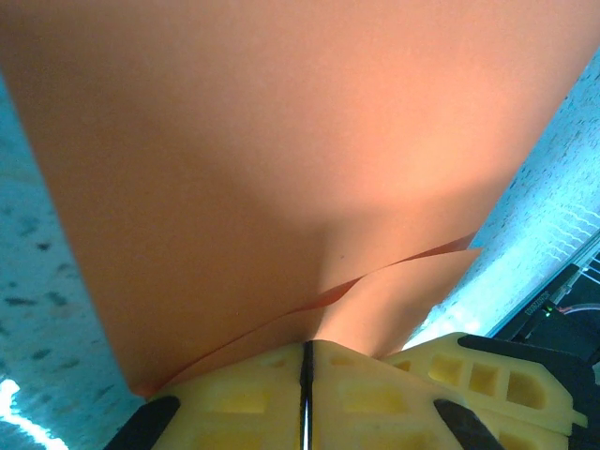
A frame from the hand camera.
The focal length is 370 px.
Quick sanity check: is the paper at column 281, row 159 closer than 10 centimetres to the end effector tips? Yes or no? yes
